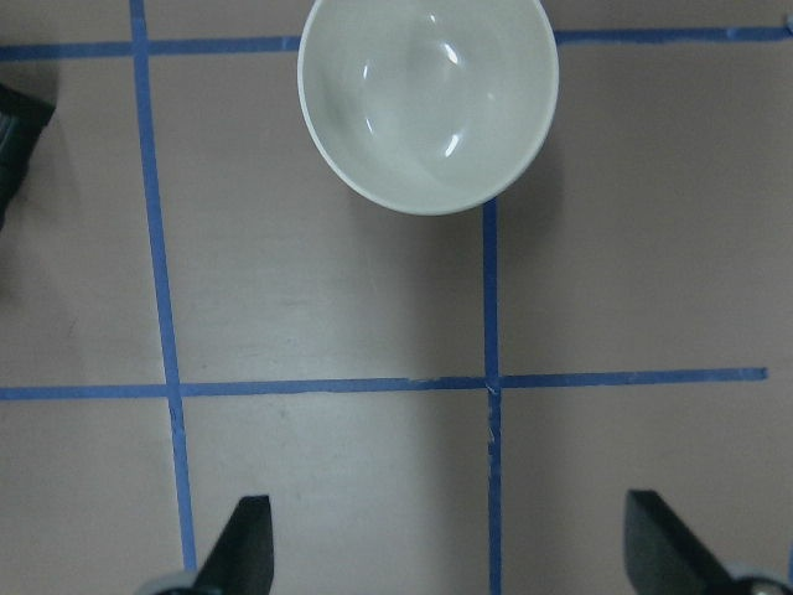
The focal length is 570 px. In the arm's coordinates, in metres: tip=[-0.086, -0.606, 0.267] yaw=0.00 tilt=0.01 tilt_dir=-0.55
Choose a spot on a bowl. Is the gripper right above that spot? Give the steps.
Bowl: at (428, 96)
Where the gripper would land: (415, 333)
Gap right in the picture: about 0.012 m
Gap up in the picture: about 0.168 m
Picture right, in the arm's axes = (cos(yaw), sin(yaw)) = (cos(0.00), sin(0.00)) = (1.000, 0.000)
Picture up, in the arm's axes = (-sin(yaw), cos(yaw)) = (0.000, 1.000)
Move = gap right * picture right + gap up * picture up = 0.012 * (1.000, 0.000) + 0.168 * (0.000, 1.000) = (0.012, 0.168) m
Goal = tip + move = (-0.086, -0.606) + (0.012, 0.168) = (-0.074, -0.438) m
Distance to move = sqrt(0.012^2 + 0.168^2) = 0.168 m
Lined up (within 0.02 m)? 0.168 >= 0.02, so no
